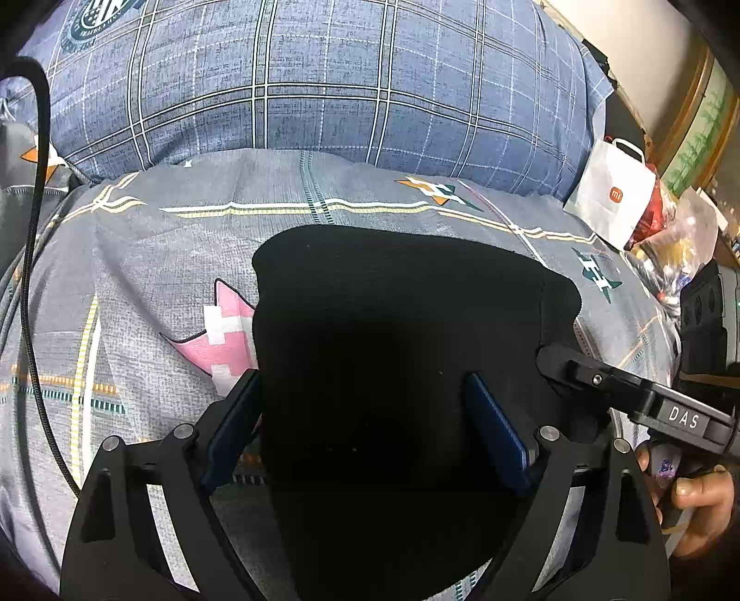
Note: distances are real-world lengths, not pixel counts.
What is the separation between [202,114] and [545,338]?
390 millimetres

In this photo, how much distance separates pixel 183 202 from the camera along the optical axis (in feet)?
0.657

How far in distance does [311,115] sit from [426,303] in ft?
0.991

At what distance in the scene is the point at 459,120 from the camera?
1.164ft

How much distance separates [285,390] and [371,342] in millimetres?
39

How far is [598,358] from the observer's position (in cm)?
21.7

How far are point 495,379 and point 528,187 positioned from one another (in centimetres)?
53.5

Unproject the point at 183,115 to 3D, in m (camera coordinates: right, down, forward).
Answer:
(-0.213, -0.218, 0.227)

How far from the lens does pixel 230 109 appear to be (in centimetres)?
24.8

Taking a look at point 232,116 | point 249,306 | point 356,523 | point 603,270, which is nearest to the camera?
point 356,523

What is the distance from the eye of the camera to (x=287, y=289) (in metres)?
0.118

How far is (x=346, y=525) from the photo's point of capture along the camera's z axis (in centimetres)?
8.2

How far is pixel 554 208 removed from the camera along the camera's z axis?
46.1 cm

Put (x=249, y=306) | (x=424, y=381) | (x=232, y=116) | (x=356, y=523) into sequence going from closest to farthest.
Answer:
(x=356, y=523) < (x=424, y=381) < (x=249, y=306) < (x=232, y=116)

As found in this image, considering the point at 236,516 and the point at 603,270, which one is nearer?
the point at 236,516

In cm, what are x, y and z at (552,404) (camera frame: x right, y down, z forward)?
(9.8, 5.4, 12.1)

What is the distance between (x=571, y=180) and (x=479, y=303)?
2.152 feet

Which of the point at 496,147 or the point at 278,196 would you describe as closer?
the point at 278,196

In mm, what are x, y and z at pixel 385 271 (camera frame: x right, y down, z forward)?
(9, -14, 128)

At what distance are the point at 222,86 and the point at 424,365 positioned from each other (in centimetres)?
35.1

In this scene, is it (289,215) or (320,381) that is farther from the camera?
(289,215)

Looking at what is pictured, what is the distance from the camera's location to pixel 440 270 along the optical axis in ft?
0.440

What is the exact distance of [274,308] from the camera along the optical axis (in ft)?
0.377
